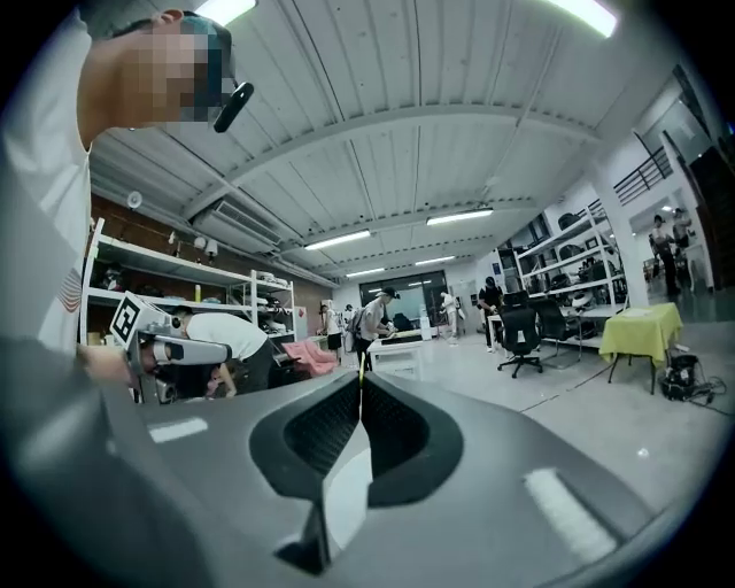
Prompt: Tell me how far into the scene point 204,260 sits, measured from the camera. A rough figure will do. Don't use digits.
Response: Two hundred eight centimetres.

Prompt: How far is point 315,275 beyond point 256,188 as seen from the camera? A rough figure will do. Don't use digits.
Response: Two hundred ninety-four centimetres.

Prompt: How far from the camera would you say point 325,356 is? A rough figure will do. Don't use digits.
Response: Two hundred eighty-eight centimetres.

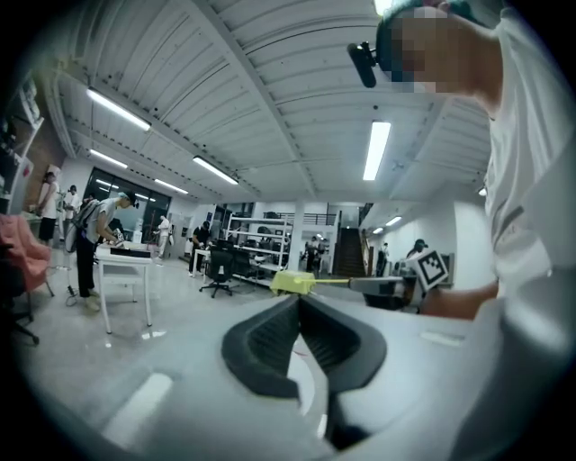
Prompt: Tell me how far into the scene point 191,301 sits, measured from the camera. A rough figure will do. Don't use digits.
Response: One hundred eighty-two centimetres.

Prompt: How far is point 214,219 beyond point 287,196 as seen from the camera? A rough figure will do. Don't use digits.
Response: Eighty-six centimetres.

Prompt: How far from the camera would you say point 325,191 is? A rough figure will do. Don't use digits.
Response: Three hundred seventy-four centimetres.

